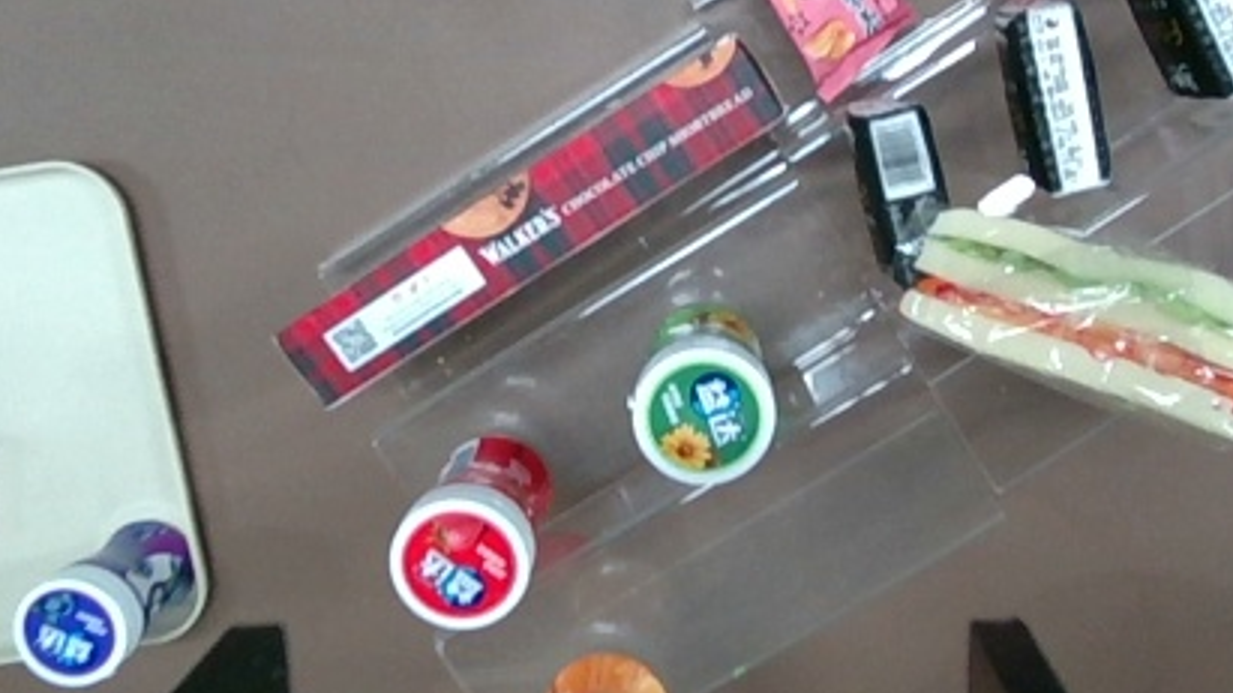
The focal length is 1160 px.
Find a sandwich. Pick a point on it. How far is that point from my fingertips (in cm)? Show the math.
Where the fingertips would meet: pixel (639, 632), depth ≈ 15.5 cm
Sandwich: pixel (1150, 331), depth ≈ 37.9 cm
Forward = object depth - fingertip depth = 37.9 - 15.5 = 22.4 cm
Right of the fingertips ≈ 15.4 cm
Down from the fingertips ≈ -2.2 cm
Distance = sqrt(forward^2 + right^2 + down^2) = sqrt(22.4^2 + 15.4^2 + (-2.2)^2) = 27.3 cm
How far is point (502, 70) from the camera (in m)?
0.59
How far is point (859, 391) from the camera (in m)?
0.61
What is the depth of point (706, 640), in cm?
63.3
